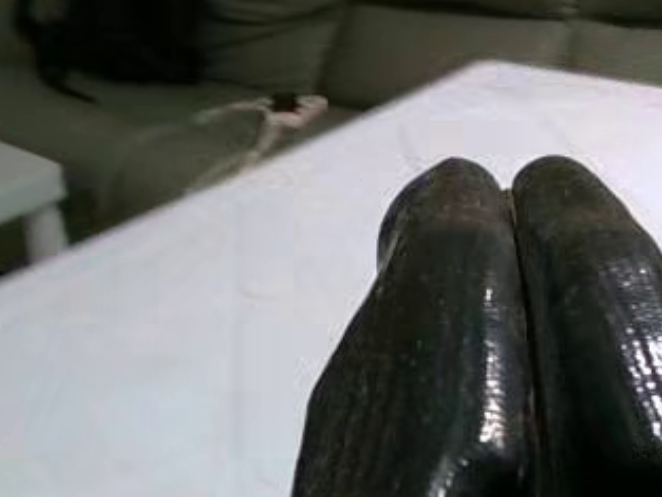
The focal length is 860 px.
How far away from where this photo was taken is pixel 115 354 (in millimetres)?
351

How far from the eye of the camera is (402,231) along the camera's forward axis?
81 millimetres

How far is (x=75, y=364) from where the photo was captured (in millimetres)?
346

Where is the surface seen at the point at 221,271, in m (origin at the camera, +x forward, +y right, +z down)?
(0.411, -0.050, 0.010)

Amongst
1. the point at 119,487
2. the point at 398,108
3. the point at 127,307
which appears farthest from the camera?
the point at 398,108

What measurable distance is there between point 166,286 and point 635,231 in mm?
342

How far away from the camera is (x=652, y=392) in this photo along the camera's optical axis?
0.197 feet

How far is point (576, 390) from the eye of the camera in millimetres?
64

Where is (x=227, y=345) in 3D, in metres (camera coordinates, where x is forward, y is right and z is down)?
(0.355, -0.040, 0.038)

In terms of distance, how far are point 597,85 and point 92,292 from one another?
0.53 m

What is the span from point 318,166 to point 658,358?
0.48 metres

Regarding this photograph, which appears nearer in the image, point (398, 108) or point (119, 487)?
point (119, 487)

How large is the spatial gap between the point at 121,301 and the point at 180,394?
77 millimetres

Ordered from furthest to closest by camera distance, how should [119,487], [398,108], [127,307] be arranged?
[398,108], [127,307], [119,487]

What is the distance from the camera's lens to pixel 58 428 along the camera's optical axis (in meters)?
0.31

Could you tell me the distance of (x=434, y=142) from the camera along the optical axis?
23.36 inches

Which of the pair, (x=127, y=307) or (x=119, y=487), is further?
(x=127, y=307)

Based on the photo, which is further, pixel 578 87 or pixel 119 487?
pixel 578 87

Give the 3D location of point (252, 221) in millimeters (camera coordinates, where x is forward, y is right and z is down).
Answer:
(461, -40, -15)

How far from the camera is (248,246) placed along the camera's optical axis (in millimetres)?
433

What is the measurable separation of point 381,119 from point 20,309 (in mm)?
337

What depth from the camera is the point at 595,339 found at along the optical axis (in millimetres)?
64

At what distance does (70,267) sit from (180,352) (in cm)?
9.6
